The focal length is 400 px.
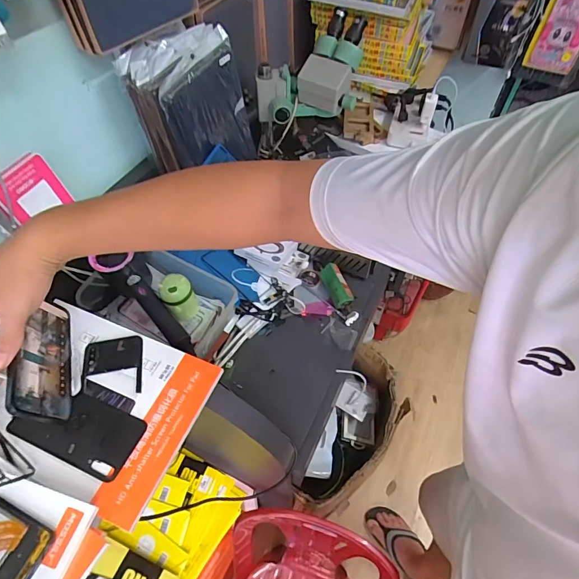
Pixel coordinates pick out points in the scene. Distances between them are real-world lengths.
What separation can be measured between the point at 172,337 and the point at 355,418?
33.12 inches

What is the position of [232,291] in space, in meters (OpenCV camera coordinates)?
(-0.104, 0.004, 0.731)

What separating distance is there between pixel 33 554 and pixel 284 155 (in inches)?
38.32

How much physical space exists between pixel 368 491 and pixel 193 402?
3.518ft

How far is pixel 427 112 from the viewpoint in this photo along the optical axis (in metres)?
0.980

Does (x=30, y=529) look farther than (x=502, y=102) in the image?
No

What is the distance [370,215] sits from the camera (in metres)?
0.318

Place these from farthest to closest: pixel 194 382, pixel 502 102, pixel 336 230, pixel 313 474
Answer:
pixel 502 102, pixel 313 474, pixel 194 382, pixel 336 230

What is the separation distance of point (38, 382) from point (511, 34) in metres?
1.560

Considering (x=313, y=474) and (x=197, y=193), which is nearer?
(x=197, y=193)

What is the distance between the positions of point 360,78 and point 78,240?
1.025m

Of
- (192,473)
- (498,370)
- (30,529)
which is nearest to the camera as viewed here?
(498,370)

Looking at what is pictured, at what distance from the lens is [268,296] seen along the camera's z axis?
31.24 inches

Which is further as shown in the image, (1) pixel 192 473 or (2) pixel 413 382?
(2) pixel 413 382

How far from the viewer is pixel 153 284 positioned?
0.808 meters

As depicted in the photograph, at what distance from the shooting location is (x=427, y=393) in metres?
1.514

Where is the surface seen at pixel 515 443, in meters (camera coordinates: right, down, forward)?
(0.170, 0.116, 0.294)

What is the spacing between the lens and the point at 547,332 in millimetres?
241

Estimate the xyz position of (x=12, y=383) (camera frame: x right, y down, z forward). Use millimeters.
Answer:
(-283, 96, 412)

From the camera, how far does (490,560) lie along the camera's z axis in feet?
1.224

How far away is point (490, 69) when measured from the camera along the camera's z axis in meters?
1.333

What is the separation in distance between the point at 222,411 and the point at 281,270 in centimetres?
37.0

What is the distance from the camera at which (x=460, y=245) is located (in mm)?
286
